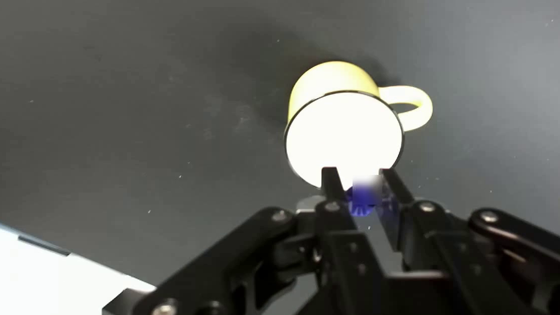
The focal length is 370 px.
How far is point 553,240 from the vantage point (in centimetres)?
10.5

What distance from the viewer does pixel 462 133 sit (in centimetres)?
38.0

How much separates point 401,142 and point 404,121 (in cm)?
1.8

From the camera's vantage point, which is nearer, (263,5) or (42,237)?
(263,5)

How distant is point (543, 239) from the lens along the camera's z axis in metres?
0.10

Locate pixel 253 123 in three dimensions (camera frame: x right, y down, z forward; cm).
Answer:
(-2.8, -3.5, 38.2)

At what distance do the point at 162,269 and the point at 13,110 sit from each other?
10.37 inches

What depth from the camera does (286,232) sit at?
0.12 m

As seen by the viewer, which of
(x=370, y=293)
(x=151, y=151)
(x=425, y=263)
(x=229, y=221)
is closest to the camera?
(x=370, y=293)

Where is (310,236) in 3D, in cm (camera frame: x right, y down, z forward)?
(1.0, 2.5, 11.9)

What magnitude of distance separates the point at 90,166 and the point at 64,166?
0.03 metres

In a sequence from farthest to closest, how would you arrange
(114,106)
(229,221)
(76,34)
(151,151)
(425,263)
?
(229,221)
(151,151)
(114,106)
(76,34)
(425,263)

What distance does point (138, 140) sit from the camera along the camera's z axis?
398mm

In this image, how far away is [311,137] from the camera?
0.948ft

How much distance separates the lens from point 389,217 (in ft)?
0.49

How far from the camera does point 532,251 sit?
0.10 metres

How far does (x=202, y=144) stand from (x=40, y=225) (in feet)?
0.81

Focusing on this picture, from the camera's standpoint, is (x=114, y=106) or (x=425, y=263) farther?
(x=114, y=106)

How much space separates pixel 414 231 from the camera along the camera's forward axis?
12.0 cm

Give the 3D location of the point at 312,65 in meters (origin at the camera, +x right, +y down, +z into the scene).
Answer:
(0.031, -0.087, 0.345)

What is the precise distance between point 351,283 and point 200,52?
0.988ft

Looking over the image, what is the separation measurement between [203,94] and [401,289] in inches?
12.17

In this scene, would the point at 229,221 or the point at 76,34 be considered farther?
the point at 229,221
